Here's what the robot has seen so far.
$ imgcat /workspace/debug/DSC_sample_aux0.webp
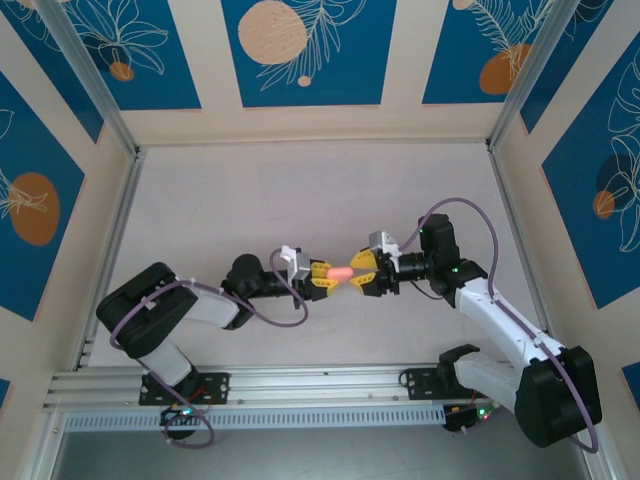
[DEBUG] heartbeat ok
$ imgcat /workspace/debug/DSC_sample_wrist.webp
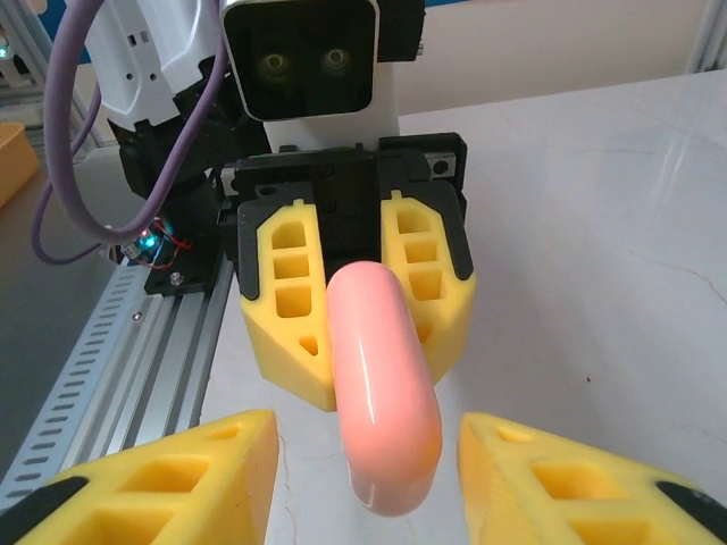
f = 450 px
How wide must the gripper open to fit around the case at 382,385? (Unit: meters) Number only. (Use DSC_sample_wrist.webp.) 0.021
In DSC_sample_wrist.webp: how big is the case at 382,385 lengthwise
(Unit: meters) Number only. 0.060
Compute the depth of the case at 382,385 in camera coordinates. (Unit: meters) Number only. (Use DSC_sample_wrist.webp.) 0.091
